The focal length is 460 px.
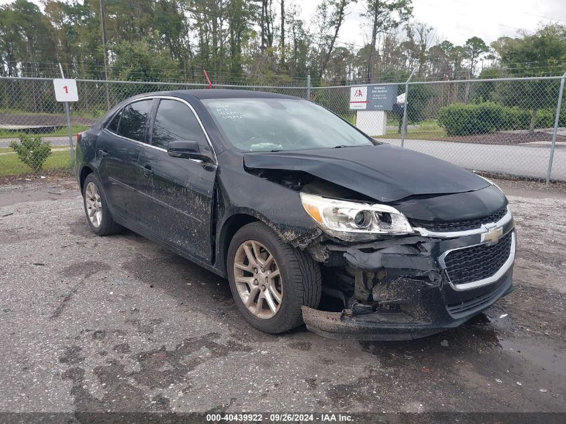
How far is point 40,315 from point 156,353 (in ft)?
3.85

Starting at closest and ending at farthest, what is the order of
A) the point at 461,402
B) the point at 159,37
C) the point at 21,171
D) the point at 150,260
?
1. the point at 461,402
2. the point at 150,260
3. the point at 21,171
4. the point at 159,37

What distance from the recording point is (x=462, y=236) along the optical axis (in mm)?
2791

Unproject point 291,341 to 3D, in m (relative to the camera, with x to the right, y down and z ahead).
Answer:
(0.06, 0.89, 3.20)

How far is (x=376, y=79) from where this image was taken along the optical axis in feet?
94.2

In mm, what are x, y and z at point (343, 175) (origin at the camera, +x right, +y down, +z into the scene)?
(391, -237, 2979)

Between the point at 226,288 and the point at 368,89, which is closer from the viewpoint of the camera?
the point at 226,288

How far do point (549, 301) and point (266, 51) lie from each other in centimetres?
3371

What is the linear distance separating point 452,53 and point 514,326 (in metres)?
48.9

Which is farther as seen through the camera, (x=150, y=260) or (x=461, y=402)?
(x=150, y=260)

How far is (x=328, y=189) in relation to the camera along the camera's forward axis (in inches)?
118

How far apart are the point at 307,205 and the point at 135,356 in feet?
4.85

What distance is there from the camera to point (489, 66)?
77.7 ft

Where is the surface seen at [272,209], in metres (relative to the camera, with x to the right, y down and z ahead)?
(-0.07, -0.01, 3.03)

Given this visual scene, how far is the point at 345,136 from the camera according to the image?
432 cm

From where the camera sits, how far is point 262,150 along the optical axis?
361cm

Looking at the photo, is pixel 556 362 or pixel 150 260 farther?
pixel 150 260

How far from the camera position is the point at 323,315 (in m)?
2.90

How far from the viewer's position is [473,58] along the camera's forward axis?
44094mm

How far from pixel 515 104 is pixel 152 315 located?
62.7 ft

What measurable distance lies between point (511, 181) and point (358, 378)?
28.4 ft

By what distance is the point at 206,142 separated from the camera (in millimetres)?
3684

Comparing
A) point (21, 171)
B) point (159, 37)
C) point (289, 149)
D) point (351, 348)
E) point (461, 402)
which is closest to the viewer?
point (461, 402)
